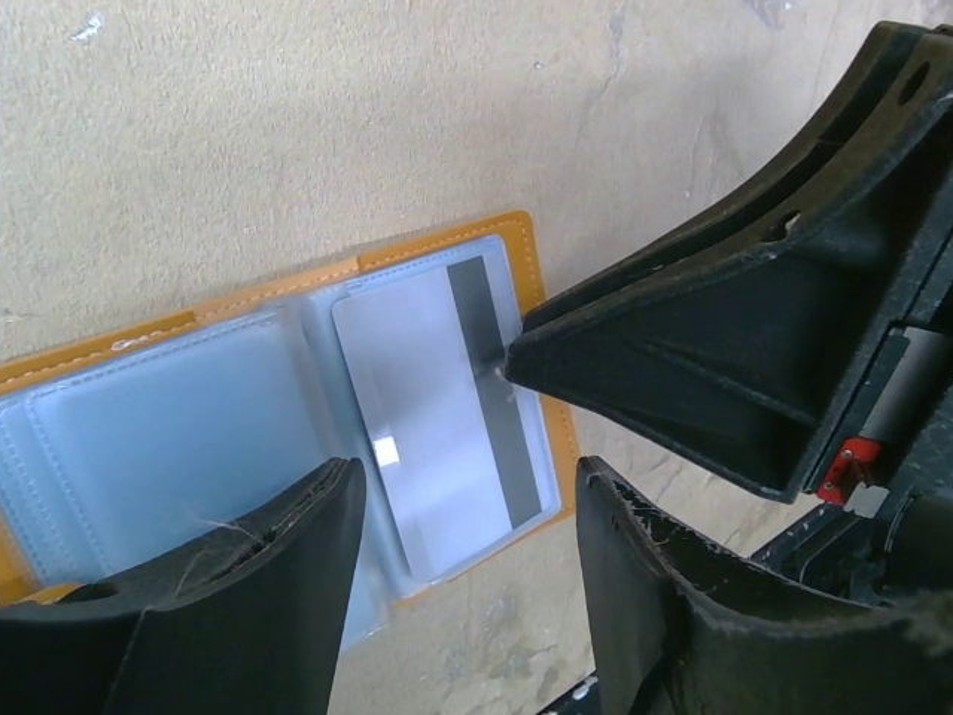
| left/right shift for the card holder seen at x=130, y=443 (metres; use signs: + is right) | -0.071 |
